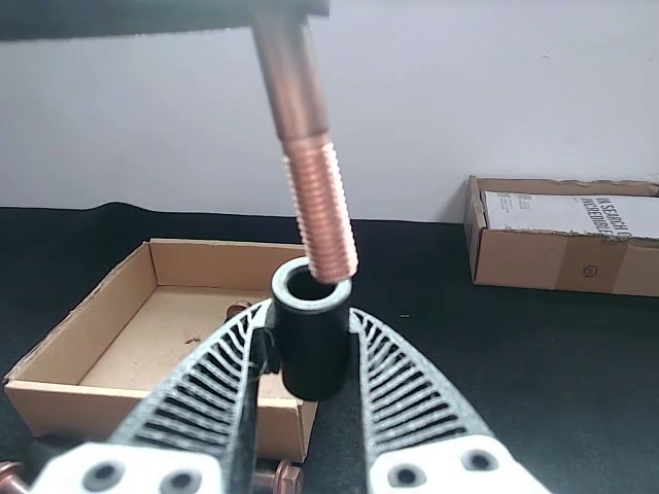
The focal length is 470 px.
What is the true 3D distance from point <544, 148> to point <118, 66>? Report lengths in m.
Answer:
About 0.402 m, straight-line.
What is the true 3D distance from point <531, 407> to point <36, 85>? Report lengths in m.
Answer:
About 0.513 m, straight-line.
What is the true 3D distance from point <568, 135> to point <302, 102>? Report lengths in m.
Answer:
About 0.410 m, straight-line.
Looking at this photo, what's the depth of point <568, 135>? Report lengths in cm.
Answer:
41.7 cm.
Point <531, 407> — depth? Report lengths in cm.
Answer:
I'd estimate 27.2 cm.
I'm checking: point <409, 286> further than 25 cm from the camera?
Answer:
yes
